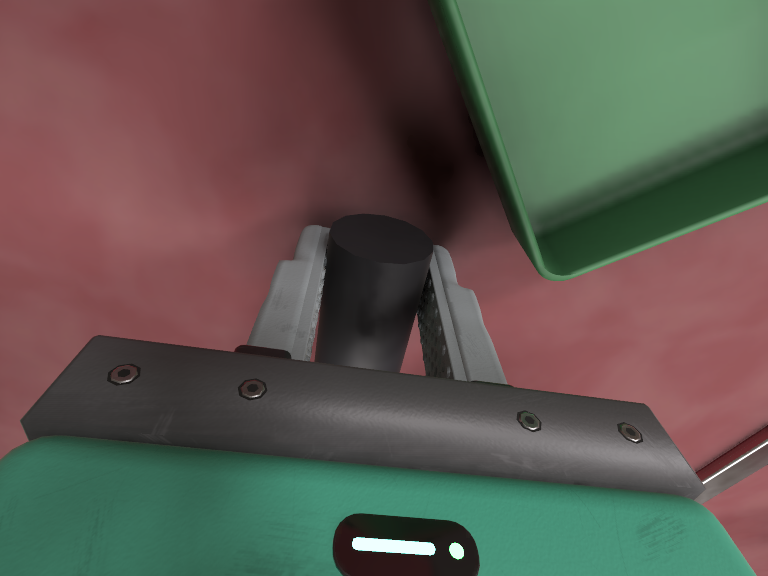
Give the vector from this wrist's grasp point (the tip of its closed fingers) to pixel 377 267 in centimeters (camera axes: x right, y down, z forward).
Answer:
(0.2, 0.6, -3.9)

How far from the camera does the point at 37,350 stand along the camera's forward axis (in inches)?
7.83

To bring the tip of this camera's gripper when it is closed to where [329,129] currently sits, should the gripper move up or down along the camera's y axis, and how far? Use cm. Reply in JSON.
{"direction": "up", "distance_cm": 4.4}

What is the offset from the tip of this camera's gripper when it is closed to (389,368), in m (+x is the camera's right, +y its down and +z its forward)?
(0.006, 0.043, -0.010)

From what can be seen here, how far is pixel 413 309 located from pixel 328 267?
0.03 meters

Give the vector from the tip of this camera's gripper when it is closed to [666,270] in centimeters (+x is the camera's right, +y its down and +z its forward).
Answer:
(12.9, 0.5, 1.6)

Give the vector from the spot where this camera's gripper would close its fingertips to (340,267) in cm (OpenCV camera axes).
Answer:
(-1.0, 0.6, -3.3)

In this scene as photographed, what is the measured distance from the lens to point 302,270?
4.96 inches

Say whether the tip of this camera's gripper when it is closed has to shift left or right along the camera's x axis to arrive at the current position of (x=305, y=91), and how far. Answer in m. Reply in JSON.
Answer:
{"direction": "left", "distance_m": 0.022}

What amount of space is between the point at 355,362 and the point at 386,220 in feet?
0.17

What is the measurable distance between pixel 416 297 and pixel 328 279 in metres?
0.03

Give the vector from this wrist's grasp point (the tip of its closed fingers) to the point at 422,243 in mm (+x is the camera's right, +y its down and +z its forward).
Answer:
(17, -3, -24)

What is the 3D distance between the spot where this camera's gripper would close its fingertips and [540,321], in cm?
8.9

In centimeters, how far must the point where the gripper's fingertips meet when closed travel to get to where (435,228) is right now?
2.8

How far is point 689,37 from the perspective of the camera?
0.422 feet

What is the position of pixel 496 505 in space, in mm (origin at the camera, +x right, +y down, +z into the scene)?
(17, 32, 60)

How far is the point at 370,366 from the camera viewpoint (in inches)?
5.87

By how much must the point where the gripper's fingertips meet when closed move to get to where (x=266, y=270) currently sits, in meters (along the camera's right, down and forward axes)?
(-0.046, 0.005, 0.012)

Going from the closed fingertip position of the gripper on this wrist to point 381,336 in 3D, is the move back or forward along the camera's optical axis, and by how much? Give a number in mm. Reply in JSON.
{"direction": "back", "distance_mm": 23}

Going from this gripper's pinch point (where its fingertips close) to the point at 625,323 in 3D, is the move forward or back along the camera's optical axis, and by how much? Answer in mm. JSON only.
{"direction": "forward", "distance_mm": 32}
